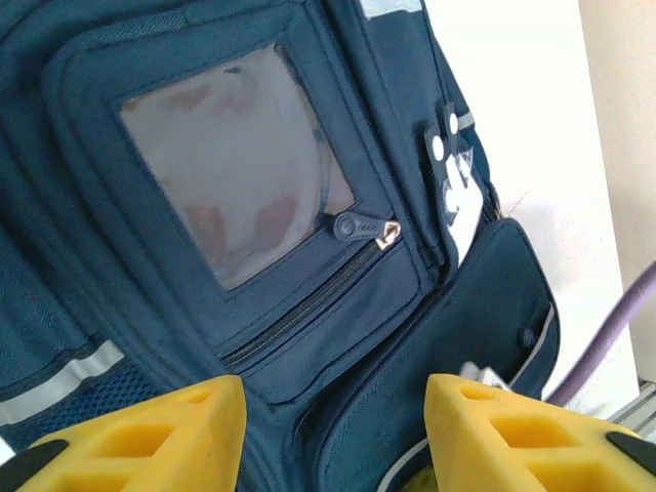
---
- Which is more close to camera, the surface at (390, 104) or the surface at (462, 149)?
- The surface at (390, 104) is the nearer one.
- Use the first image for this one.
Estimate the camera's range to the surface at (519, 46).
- 51.7 cm.
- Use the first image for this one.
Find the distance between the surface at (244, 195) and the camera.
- Close to 18.9 cm.
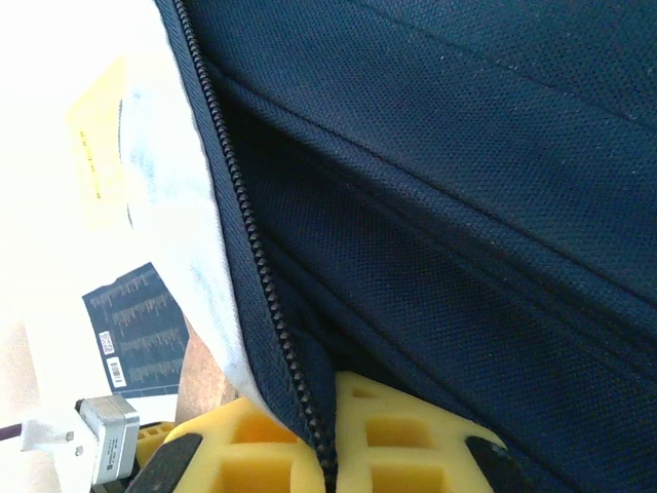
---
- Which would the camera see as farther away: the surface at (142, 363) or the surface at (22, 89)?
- I think the surface at (22, 89).
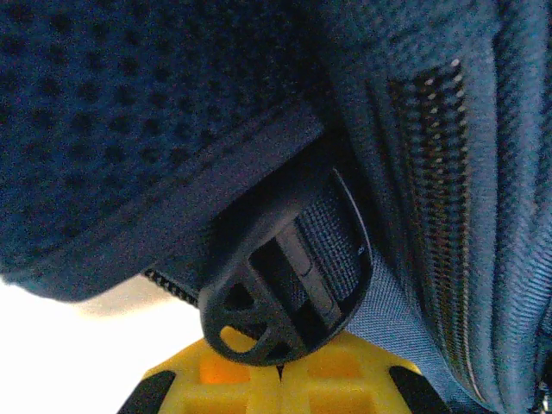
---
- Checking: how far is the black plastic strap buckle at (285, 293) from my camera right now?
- The black plastic strap buckle at (285, 293) sits about 6.1 cm away.
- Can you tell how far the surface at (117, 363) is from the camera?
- About 10.0 cm from the camera.
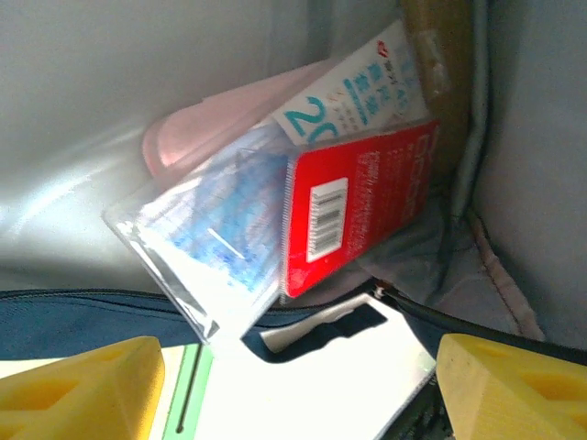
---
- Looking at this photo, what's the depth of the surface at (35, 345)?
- Around 15.6 cm.
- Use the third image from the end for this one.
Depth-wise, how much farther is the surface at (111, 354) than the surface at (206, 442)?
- 39.0 cm.
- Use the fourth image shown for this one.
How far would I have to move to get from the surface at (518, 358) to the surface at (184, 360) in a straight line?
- 18.3 cm or so.
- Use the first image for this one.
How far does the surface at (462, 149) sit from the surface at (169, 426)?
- They're about 26.8 cm apart.
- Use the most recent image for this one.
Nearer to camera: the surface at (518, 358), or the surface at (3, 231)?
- The surface at (518, 358) is closer.
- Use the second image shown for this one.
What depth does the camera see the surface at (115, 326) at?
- Approximately 43.5 cm.
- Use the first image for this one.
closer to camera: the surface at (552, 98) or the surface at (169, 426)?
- The surface at (169, 426) is the nearer one.
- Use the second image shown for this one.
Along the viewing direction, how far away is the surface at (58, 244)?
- Maybe 52.5 cm.
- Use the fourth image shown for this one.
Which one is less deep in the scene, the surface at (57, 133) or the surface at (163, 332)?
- Looks like the surface at (57, 133).
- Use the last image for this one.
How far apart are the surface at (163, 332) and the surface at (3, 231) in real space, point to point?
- Just about 8.7 cm.
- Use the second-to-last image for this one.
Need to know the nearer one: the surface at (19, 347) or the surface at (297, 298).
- It's the surface at (297, 298).
